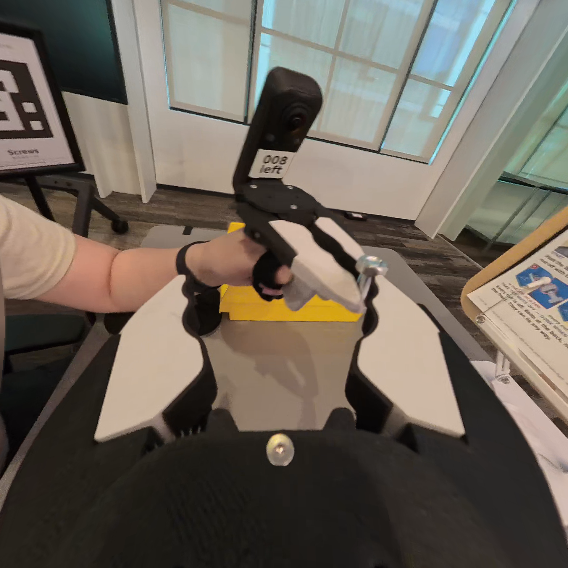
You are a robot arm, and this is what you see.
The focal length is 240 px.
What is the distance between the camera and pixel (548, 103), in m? Estimated at 2.303 metres.
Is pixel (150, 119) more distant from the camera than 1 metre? yes
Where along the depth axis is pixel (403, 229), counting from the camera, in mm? It's 3147 millimetres away.
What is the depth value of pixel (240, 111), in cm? Roughly 233.3 centimetres from the viewpoint.
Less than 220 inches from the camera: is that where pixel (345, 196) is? yes
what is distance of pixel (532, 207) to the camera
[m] It's 3.384 metres away.
